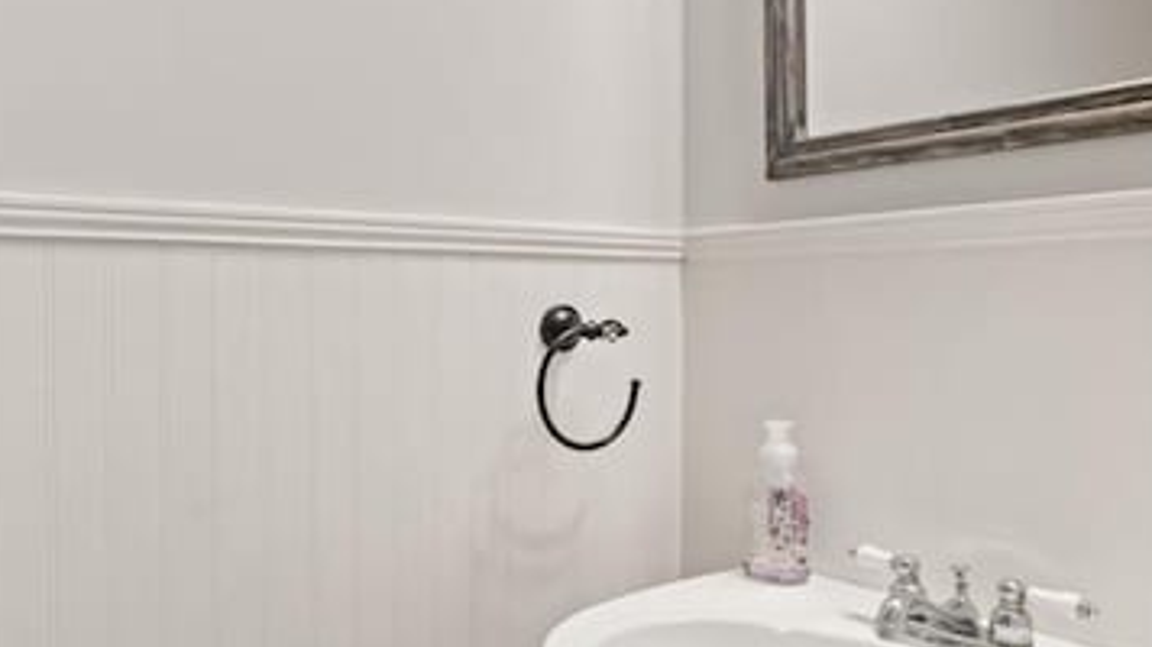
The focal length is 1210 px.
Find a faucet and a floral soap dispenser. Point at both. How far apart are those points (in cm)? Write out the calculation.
Faucet: pixel (965, 619), depth ≈ 106.2 cm
Floral soap dispenser: pixel (781, 512), depth ≈ 127.7 cm
Gap across the image ≈ 12.5 cm
Depth gap = 127.7 − 106.2 = 21.5 cm
Distance = √(gap across the image² + depth gap²) = √(12.5² + 21.5²) = 24.9 cm
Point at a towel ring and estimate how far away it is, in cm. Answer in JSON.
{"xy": [564, 341], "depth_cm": 132.7}
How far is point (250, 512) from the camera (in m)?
1.202
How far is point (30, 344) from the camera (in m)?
1.096
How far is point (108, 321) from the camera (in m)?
1.129
